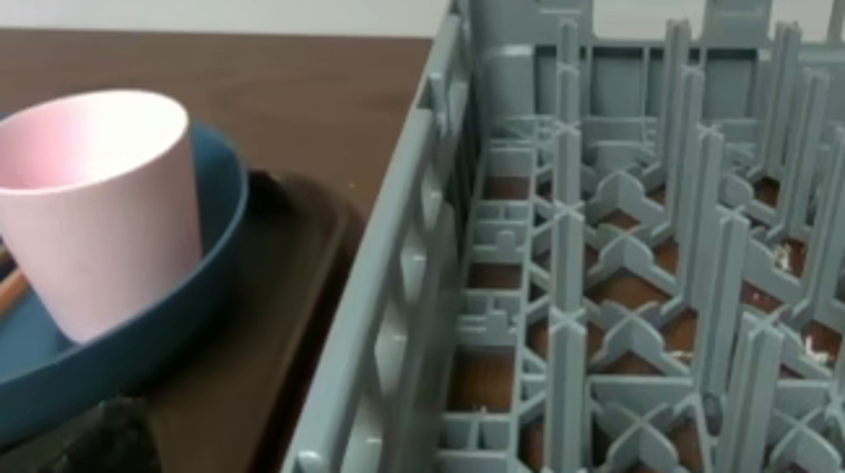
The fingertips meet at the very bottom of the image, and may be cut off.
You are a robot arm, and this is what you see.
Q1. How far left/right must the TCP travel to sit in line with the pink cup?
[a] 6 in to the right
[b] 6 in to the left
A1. [b]

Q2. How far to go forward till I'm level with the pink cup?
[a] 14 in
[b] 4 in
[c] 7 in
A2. [c]

